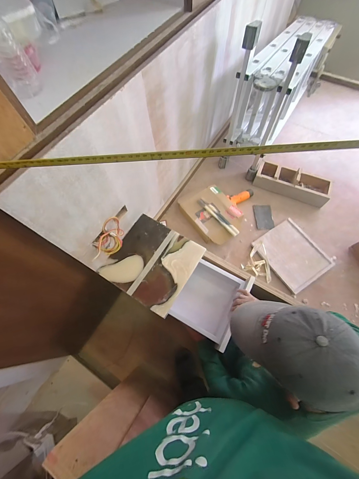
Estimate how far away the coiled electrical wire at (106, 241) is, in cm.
82.9
